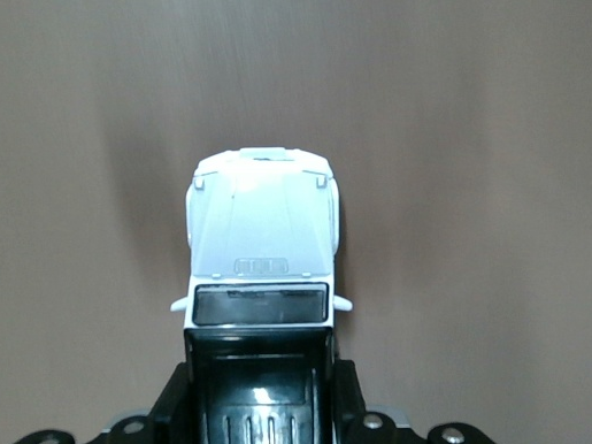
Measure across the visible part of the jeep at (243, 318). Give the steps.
Physical span ~ 4.3 cm
Endpoints: (185, 318), (333, 318)
Span in pixels = 333 - 185 = 148 px
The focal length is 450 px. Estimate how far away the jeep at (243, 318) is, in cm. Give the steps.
Distance from the camera = focal length * physical span / span in pixels = 450 * 4.3 / 148 = 13.1 cm
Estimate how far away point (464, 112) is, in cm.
16.7
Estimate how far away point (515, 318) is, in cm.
17.8
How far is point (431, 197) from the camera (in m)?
0.171
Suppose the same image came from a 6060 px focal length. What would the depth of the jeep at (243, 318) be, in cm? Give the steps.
Distance from the camera = focal length * physical span / span in pixels = 6060 * 4.3 / 148 = 176.1 cm
